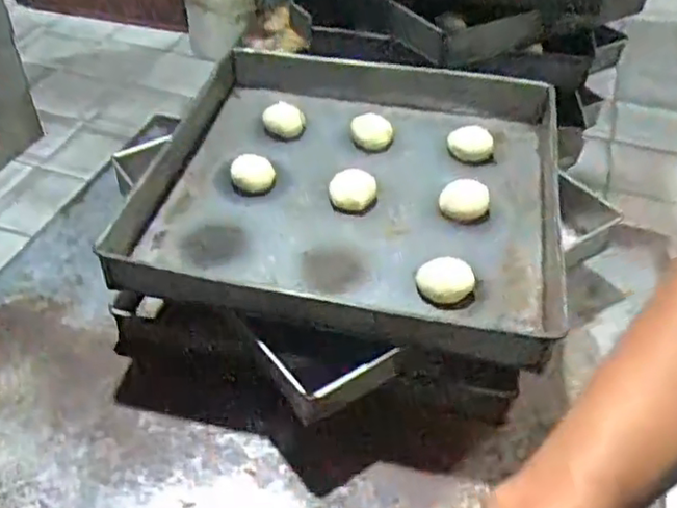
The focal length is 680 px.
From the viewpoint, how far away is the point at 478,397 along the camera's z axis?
28.31 inches

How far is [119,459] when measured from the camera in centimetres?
70.0

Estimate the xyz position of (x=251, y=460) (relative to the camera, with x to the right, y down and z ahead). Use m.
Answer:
(-0.090, 0.212, 0.699)

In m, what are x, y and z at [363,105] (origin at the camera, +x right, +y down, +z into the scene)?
(0.036, -0.215, 0.994)

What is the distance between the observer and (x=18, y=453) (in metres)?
0.698

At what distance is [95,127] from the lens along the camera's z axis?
2625mm

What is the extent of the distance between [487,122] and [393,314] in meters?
0.431

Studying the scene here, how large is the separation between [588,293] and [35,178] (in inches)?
82.89

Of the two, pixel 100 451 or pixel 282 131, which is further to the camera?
pixel 282 131

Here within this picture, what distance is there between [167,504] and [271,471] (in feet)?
0.352

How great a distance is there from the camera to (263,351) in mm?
659

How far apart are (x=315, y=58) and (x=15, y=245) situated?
5.153 ft

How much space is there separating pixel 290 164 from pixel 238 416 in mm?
340

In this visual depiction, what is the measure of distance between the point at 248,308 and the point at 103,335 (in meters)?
0.266

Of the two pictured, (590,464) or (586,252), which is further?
(586,252)

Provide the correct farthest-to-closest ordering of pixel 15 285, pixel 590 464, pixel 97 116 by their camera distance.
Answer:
1. pixel 97 116
2. pixel 15 285
3. pixel 590 464

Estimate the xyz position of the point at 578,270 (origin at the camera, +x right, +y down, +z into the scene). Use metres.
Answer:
(0.312, 0.021, 0.910)

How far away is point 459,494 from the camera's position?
0.680m

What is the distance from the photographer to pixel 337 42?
1.199 meters

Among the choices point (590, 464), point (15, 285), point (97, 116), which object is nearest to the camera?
point (590, 464)

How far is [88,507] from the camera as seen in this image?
2.175 feet

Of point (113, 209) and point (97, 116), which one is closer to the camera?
point (113, 209)

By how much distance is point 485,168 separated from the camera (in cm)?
89.0
